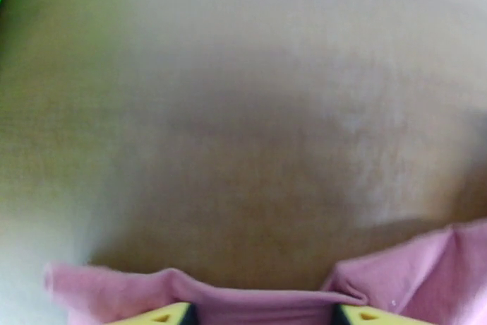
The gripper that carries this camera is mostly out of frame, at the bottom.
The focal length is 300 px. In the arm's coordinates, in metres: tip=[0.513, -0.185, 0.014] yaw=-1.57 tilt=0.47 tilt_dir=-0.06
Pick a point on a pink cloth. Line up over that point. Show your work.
Pink cloth: at (486, 278)
Spot straight below the gripper: (276, 312)
Offset right in the image ≈ 0.074 m
Offset up in the image ≈ 0.010 m
Image right, in the arm's axes = (cos(yaw), sin(yaw)) = (cos(-1.57), sin(-1.57)) = (0.001, -1.000)
Image up, in the arm's axes = (-sin(yaw), cos(yaw)) = (1.000, 0.001)
Move = offset right × image right + offset up × image up = 0.074 × (0.001, -1.000) + 0.010 × (1.000, 0.001) = (0.010, -0.074) m
New position = tip + move = (0.513, -0.185) + (0.010, -0.074) = (0.523, -0.259) m
Length of the move = √(0.010² + (-0.074)²) = 0.075 m
Lined up before the move (within 0.02 m)? 0.075 ≥ 0.02, so no
